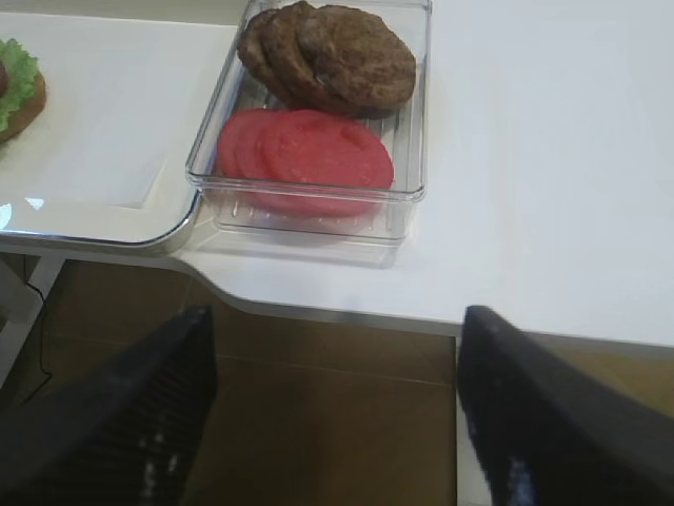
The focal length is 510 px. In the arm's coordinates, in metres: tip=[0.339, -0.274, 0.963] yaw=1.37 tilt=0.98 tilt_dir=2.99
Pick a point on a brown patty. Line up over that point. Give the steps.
Brown patty: at (22, 118)
Where the gripper would land: (355, 467)
Offset right in the picture ≈ -0.229 m
Offset up in the picture ≈ 0.223 m
Picture right, in the arm's axes = (cos(yaw), sin(yaw)) = (cos(1.37), sin(1.37)) = (0.199, 0.980)
Picture up, in the arm's axes = (-sin(yaw), cos(yaw)) = (-0.980, 0.199)
Move = offset right · picture right + offset up · picture up = -0.229 · (0.199, 0.980) + 0.223 · (-0.980, 0.199) = (-0.264, -0.180) m
New position = tip + move = (0.339, -0.274) + (-0.264, -0.180) = (0.075, -0.454) m
Length of the move = √((-0.264)² + (-0.180)²) = 0.320 m
Lined up to begin with (within 0.02 m)? 0.320 ≥ 0.02, so no
